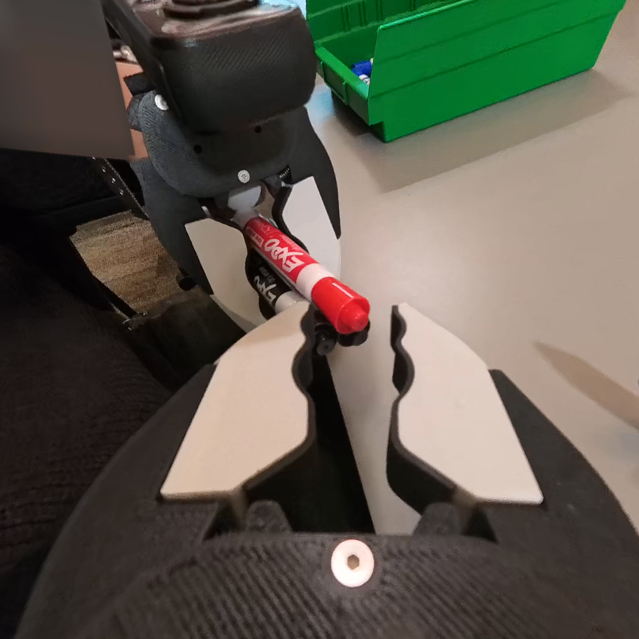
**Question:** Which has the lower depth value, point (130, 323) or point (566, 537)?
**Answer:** point (566, 537)

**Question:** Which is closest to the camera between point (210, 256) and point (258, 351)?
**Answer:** point (258, 351)

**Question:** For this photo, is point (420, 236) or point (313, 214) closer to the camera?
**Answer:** point (313, 214)

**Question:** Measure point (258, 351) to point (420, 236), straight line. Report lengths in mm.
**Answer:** 217

